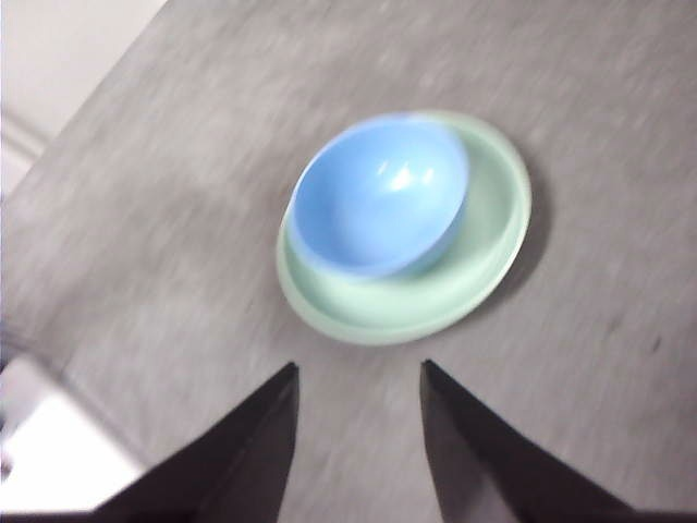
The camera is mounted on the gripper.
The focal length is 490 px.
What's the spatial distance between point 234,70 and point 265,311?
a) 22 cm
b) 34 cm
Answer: b
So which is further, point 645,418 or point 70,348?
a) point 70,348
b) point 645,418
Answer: a
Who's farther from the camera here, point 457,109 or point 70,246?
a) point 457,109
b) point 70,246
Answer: b
